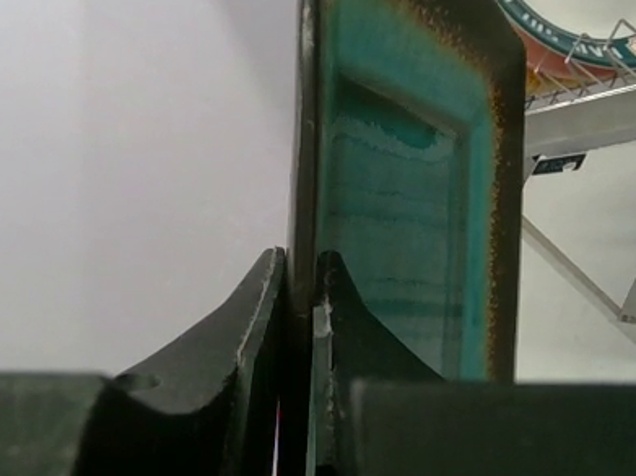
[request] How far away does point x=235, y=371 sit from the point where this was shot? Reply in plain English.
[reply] The distance from the camera to point x=235, y=371 is 8.4 cm.
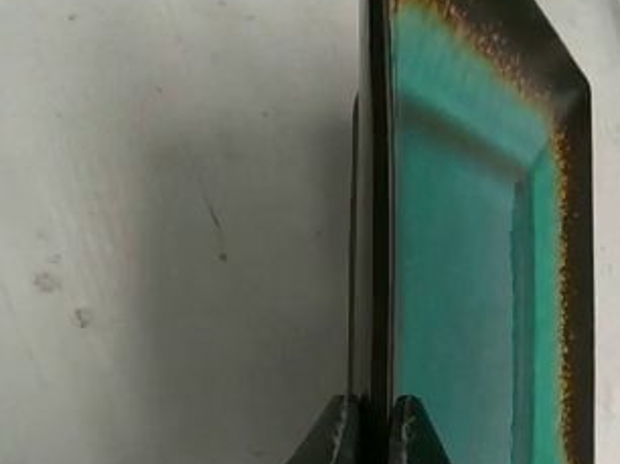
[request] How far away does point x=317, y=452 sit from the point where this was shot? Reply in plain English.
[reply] The distance from the camera to point x=317, y=452 is 9.2 cm.
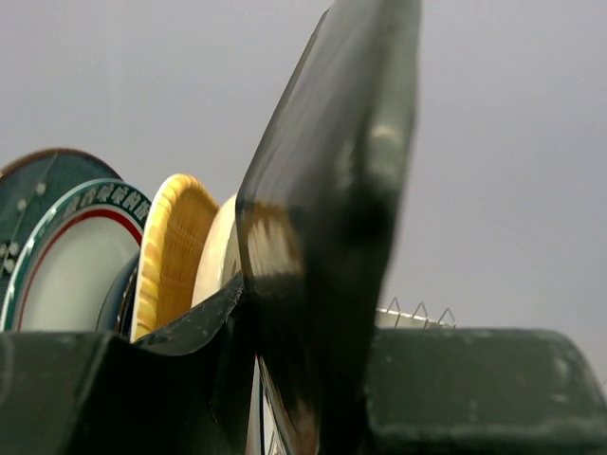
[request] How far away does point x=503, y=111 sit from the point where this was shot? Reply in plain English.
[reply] The distance from the camera to point x=503, y=111 is 42.3 cm.
